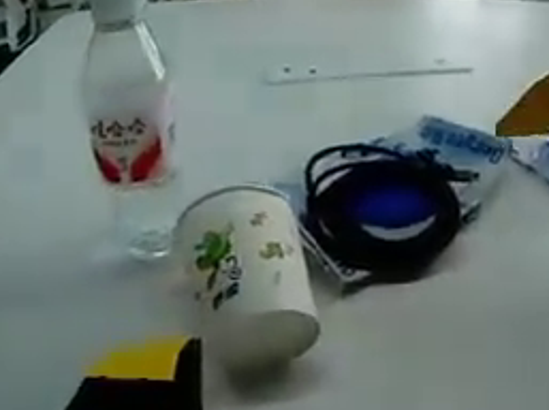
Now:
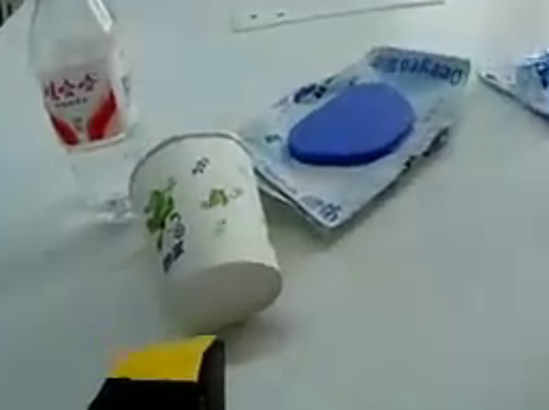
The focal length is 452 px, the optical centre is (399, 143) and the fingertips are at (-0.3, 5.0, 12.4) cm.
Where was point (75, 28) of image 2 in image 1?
[129, 73]
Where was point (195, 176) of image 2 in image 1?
[253, 226]
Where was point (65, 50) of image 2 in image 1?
[117, 92]
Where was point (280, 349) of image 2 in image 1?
[315, 393]
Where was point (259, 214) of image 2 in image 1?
[303, 268]
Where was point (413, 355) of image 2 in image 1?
[440, 408]
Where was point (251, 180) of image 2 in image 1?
[296, 236]
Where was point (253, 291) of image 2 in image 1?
[294, 338]
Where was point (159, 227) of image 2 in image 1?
[211, 266]
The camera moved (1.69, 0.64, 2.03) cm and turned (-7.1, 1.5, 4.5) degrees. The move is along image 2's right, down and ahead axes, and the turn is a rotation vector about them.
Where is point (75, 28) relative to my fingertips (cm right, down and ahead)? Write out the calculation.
Same point in image 1: (129, 73)
Lens distortion: too large to triangulate
Depth ≈ 18.2 cm
Right of the camera ≈ -16.5 cm
Down from the camera ≈ -5.9 cm
From the fingertips = (right, down, depth) - fingertips = (-16.5, -5.9, 18.2) - (-0.3, 5.0, 12.4) = (-16.2, -10.9, 5.8) cm
Between the fingers? no
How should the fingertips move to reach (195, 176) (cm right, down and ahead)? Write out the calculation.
Same point in image 1: (253, 226)
Lens distortion: too large to triangulate
Depth ≈ 19.8 cm
Right of the camera ≈ -9.6 cm
Down from the camera ≈ 1.5 cm
From the fingertips = (right, down, depth) - fingertips = (-9.6, 1.5, 19.8) - (-0.3, 5.0, 12.4) = (-9.3, -3.5, 7.4) cm
Between the fingers? no
